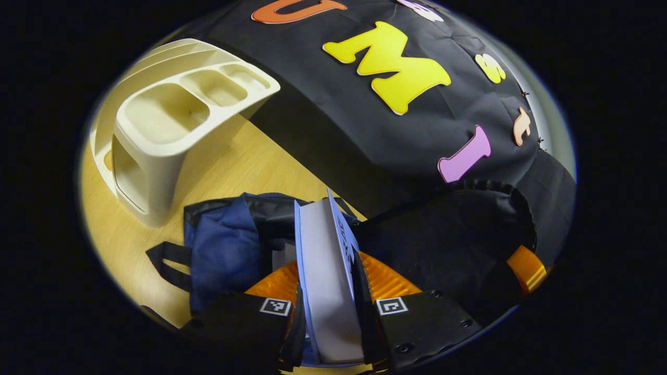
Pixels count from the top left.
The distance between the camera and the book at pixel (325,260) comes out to 11 cm.
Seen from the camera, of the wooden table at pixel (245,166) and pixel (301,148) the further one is pixel (301,148).
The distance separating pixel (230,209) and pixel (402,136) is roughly 47 cm.
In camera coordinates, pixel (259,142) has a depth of 40 cm.
